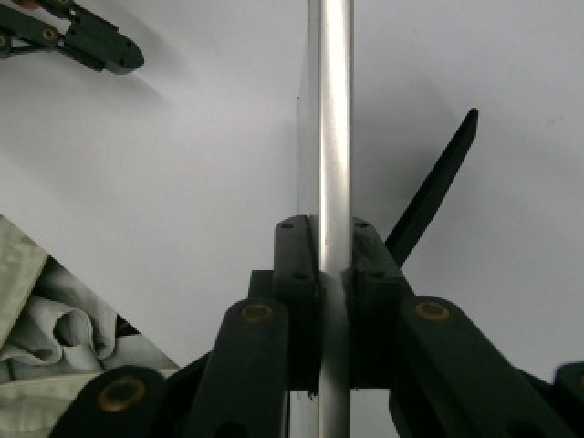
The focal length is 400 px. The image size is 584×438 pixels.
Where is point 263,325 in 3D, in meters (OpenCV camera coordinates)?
(-0.005, 0.018, 0.066)

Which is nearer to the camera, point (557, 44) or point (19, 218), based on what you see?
point (557, 44)

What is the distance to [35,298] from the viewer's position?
31.2 cm

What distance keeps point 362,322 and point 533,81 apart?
20.8 centimetres

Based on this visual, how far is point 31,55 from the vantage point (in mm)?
271

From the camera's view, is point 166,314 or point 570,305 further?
point 166,314

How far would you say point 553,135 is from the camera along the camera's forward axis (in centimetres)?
21.6

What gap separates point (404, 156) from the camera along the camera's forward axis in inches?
9.08

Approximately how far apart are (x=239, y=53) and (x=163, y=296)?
0.163m

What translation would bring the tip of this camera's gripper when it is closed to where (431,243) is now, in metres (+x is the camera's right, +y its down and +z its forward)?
(0.073, 0.008, 0.117)

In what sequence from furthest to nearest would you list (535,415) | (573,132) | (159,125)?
(159,125) → (573,132) → (535,415)

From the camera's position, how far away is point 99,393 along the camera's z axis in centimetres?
5.5

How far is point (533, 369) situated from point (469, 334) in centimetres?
20.2

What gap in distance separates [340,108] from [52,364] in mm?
348

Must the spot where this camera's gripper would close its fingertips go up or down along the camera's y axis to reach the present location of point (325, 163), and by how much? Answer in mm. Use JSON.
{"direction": "up", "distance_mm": 18}

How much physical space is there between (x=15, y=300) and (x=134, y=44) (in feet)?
0.691

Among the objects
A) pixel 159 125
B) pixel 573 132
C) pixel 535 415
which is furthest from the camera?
pixel 159 125

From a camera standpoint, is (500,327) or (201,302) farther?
(201,302)

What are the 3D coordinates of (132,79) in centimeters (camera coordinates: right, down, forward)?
(-10.5, -9.2, 25.9)

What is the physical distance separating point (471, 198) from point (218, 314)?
16.8 centimetres

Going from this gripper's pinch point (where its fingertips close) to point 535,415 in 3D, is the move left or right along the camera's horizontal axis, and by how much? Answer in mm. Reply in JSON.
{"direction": "right", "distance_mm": 22}

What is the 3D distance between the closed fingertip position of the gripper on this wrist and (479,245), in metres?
0.149

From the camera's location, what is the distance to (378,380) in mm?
78

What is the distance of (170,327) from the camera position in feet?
0.850

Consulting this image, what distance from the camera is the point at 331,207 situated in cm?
8.1

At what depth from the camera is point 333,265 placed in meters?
0.081

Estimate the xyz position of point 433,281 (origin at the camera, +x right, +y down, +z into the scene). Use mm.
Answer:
(82, 36, 230)
